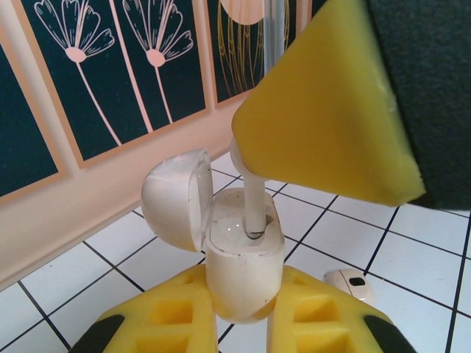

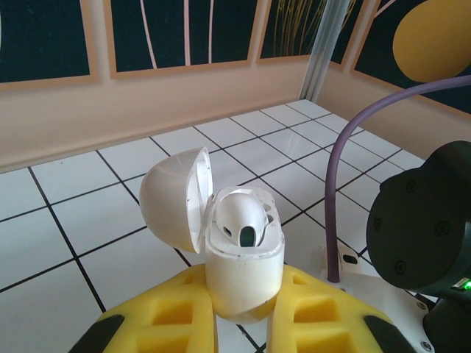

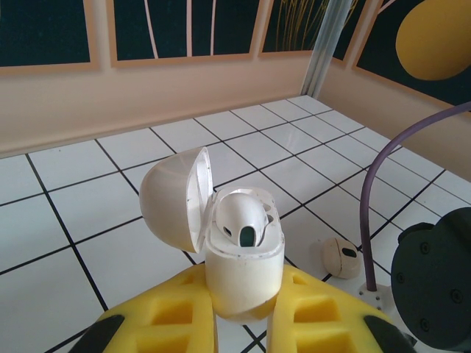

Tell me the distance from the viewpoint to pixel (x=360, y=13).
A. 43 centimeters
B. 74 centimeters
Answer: B
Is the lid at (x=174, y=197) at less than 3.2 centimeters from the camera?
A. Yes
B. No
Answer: B
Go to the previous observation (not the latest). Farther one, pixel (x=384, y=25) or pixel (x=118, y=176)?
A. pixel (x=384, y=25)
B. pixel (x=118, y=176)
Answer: A
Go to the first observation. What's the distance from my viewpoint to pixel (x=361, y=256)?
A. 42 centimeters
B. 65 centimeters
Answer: A
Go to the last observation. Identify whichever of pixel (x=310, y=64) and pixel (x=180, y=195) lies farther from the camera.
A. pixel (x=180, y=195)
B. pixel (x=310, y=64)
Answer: B
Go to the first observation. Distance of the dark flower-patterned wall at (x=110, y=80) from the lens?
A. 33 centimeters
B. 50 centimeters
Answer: B
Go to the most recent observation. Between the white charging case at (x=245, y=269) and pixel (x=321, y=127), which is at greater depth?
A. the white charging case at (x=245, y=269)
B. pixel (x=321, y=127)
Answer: B
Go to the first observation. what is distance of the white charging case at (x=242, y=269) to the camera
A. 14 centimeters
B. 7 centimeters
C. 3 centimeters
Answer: B
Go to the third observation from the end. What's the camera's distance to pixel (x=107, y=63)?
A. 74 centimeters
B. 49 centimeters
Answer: B
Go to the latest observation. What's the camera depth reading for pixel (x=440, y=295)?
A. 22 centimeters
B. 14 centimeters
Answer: B
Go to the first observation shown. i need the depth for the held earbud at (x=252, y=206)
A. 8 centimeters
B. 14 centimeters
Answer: A
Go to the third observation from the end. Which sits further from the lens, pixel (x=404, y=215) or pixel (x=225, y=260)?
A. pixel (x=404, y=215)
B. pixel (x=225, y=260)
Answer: A
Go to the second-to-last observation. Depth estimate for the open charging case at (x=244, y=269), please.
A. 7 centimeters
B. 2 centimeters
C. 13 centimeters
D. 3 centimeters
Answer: A
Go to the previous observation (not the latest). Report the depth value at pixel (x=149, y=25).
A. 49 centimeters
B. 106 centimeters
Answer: A
